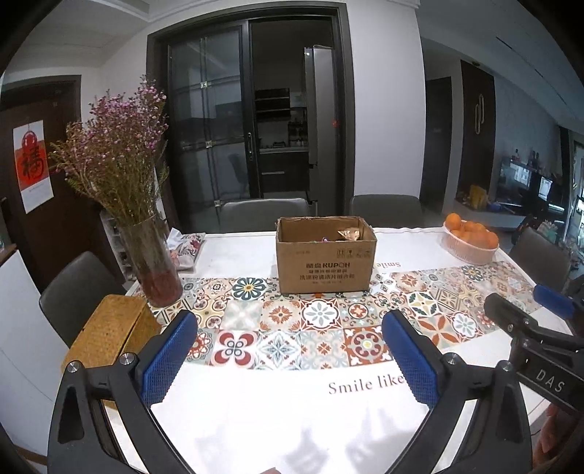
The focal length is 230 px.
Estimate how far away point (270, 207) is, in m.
0.90
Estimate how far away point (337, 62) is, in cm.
123.6
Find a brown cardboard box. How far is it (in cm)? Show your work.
Position in the image: (311, 265)
Endpoints: (276, 255), (374, 253)
Size in pixels = sqrt((374 - 276)**2 + (255 - 253)**2) = 98 px
True size ~ 22.7 cm
Distance from the camera = focal length * true size / size in pixels = 230 * 22.7 / 98 = 53.3 cm
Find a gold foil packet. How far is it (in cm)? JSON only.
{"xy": [351, 232], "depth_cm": 60.9}
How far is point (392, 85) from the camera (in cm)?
118.1
